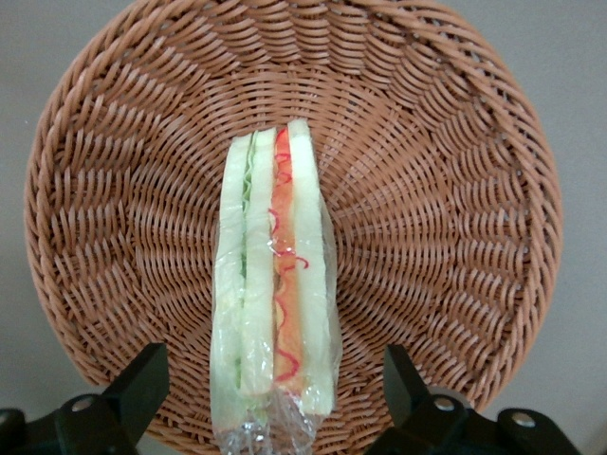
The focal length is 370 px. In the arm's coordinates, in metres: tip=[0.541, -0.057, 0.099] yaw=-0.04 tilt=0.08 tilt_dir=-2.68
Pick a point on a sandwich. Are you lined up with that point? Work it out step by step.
Sandwich: at (275, 284)
Going straight down, the gripper lands at: (278, 350)
Gap right in the image ~ -0.001 m
Gap up in the image ~ 0.031 m
Image right, in the arm's axes = (cos(yaw), sin(yaw)) = (cos(-0.04), sin(-0.04)) = (0.999, -0.040)
Image up, in the arm's axes = (-sin(yaw), cos(yaw)) = (0.040, 0.999)
Move = gap right * image right + gap up * image up = -0.001 * (0.999, -0.040) + 0.031 * (0.040, 0.999) = (0.000, 0.031) m
Goal = tip + move = (0.541, -0.057) + (0.000, 0.031) = (0.541, -0.026) m
Distance to move = sqrt(0.000**2 + 0.031**2) = 0.031 m
Lined up (within 0.02 m)? 0.031 >= 0.02, so no
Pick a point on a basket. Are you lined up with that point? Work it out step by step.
Basket: at (454, 190)
Going straight down, the gripper lands at: (278, 350)
Gap right in the image ~ 0.100 m
Gap up in the image ~ 0.063 m
Image right, in the arm's axes = (cos(yaw), sin(yaw)) = (cos(-0.04), sin(-0.04)) = (0.999, -0.040)
Image up, in the arm's axes = (-sin(yaw), cos(yaw)) = (0.040, 0.999)
Move = gap right * image right + gap up * image up = 0.100 * (0.999, -0.040) + 0.063 * (0.040, 0.999) = (0.102, 0.059) m
Goal = tip + move = (0.541, -0.057) + (0.102, 0.059) = (0.643, 0.002) m
Distance to move = sqrt(0.102**2 + 0.059**2) = 0.118 m
Lined up (within 0.02 m)? 0.118 >= 0.02, so no
